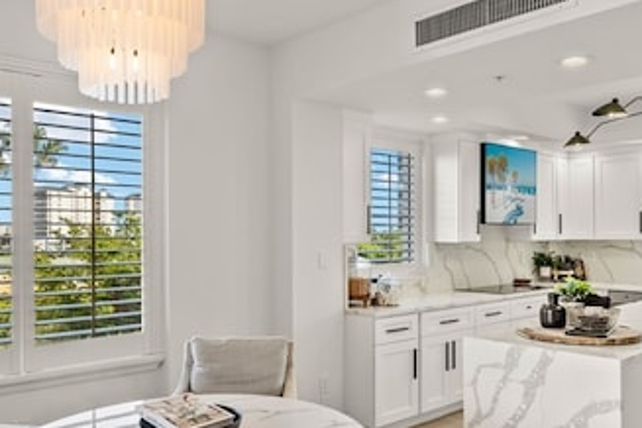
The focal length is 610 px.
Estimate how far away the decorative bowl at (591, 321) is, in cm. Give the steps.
Edge pixels: (567, 319), (618, 324)
Physical size ≈ 23.4 cm
Apparent size = √((618 - 567)² + (324 - 319)²) = 51 px
Depth = focal length × physical size / apparent size = 610 × 23.4 / 51 = 279.9 cm
